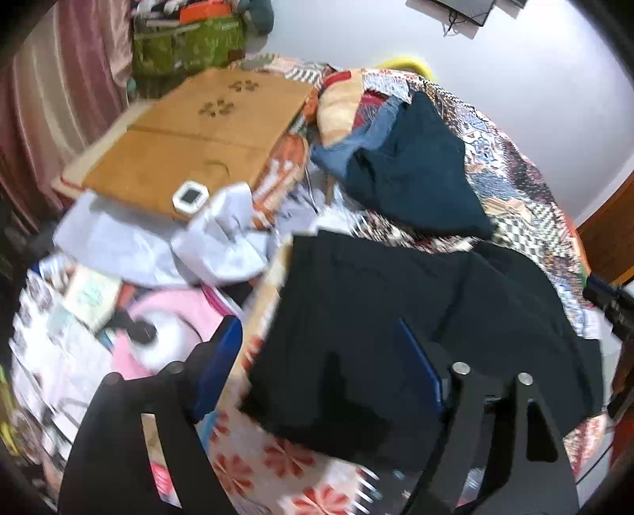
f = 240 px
How far is the point at column 341, row 98 from me, looking through this camera? Roughly is fine. Answer: It's about 49cm away.
What depth would a depth sensor at the camera report for the point at column 325, row 460? Roughly is fine. Answer: Roughly 14cm.
what is distance of the point at column 392, row 424 to the camera
Roughly is fine. Answer: 14cm or so.
If you measured from the camera, how much farther would the point at column 281, row 188 be than the point at column 503, row 252? Roughly is fine. Answer: by 15cm
